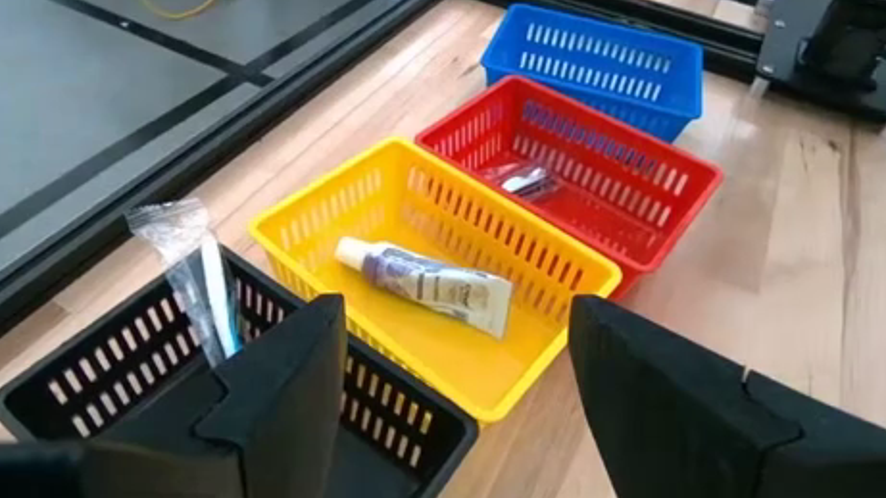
Does a 8 cm forward stroke of the gripper leave the fingertips short of the tube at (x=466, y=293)? True or false? true
If someone slid the yellow basket at (x=393, y=197) over to the tube, would it travel up or down in the frame? down
Sideways direction to move the gripper away from the tube? left
Are the fingertips left or right of the yellow basket at (x=393, y=197) from this viewpoint? right
